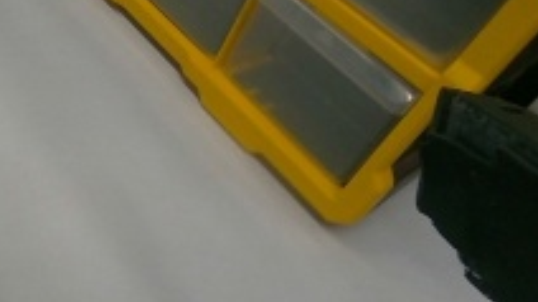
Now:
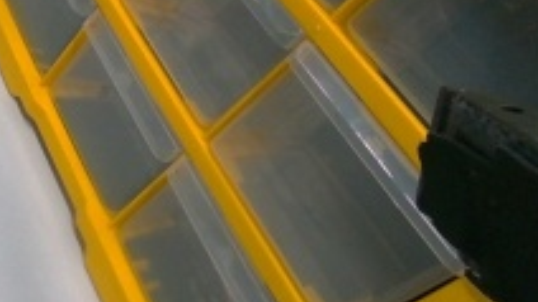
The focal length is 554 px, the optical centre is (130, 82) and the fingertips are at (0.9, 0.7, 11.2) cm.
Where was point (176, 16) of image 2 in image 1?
out of view
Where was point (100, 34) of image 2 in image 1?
out of view
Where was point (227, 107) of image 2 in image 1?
out of view
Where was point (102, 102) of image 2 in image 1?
out of view
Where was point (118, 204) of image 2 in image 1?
[216, 45]
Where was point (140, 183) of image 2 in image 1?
[232, 15]
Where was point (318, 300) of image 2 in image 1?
[421, 47]
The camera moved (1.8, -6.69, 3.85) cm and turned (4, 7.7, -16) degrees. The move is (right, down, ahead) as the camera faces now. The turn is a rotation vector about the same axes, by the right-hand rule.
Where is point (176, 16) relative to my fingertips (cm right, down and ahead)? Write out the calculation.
Match in image 1: out of view, so can't triangulate
Estimated depth: about 33.5 cm
Right of the camera = (x - centre x) * depth / focal length = (176 - 130) * 33.5 / 554 = 2.8 cm
Down from the camera = (y - centre y) * depth / focal length = (16 - 82) * 33.5 / 554 = -4.0 cm
Offset = (right, down, depth) - fingertips = (2.8, -4.0, 33.5) - (0.9, 0.7, 11.2) = (1.9, -4.7, 22.3) cm
Is that point where the fingertips would close? no
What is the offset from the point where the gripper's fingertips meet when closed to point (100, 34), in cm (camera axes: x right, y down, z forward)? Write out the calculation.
Match in image 1: out of view, so can't triangulate
Estimated depth: about 36.6 cm
Right of the camera = (x - centre x) * depth / focal length = (100 - 130) * 36.6 / 554 = -2.0 cm
Down from the camera = (y - centre y) * depth / focal length = (34 - 82) * 36.6 / 554 = -3.2 cm
Offset = (right, down, depth) - fingertips = (-2.0, -3.2, 36.6) - (0.9, 0.7, 11.2) = (-2.9, -3.9, 25.4) cm
Is that point where the fingertips would close? no
